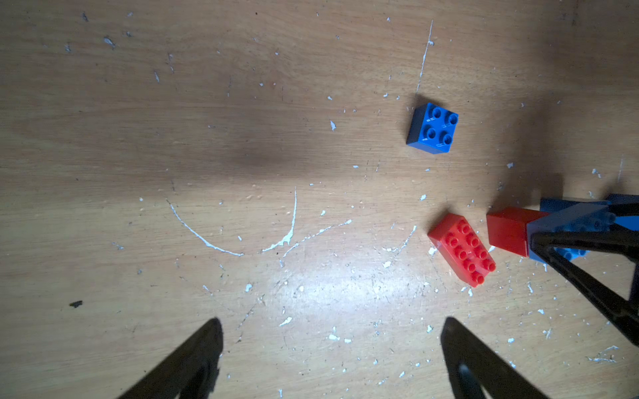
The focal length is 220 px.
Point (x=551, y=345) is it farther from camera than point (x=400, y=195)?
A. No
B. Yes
B
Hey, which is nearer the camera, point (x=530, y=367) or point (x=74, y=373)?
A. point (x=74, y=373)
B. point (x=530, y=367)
A
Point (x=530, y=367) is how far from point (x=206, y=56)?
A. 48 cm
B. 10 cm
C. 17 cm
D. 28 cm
A
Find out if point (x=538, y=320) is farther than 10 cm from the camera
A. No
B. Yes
B
